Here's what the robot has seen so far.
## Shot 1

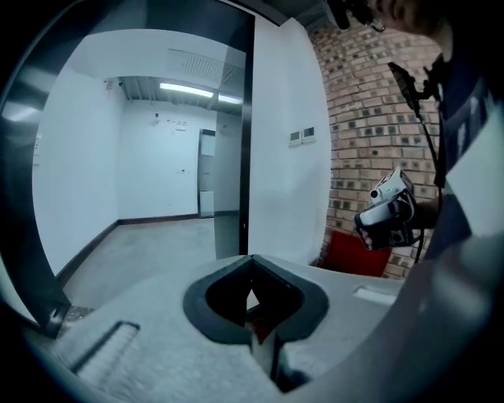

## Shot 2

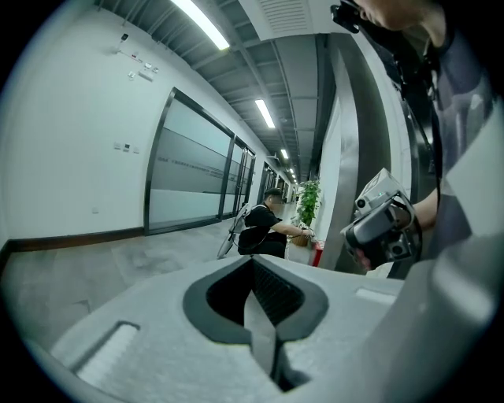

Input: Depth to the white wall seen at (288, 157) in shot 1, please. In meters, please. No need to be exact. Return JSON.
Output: {"estimate_m": 0.65}
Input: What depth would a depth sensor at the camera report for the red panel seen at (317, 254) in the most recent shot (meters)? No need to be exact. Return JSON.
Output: {"estimate_m": 1.04}
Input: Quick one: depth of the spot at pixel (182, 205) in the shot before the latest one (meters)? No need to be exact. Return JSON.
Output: {"estimate_m": 3.02}
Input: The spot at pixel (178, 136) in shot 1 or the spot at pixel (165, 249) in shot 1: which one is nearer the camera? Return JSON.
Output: {"estimate": "spot at pixel (165, 249) in shot 1"}
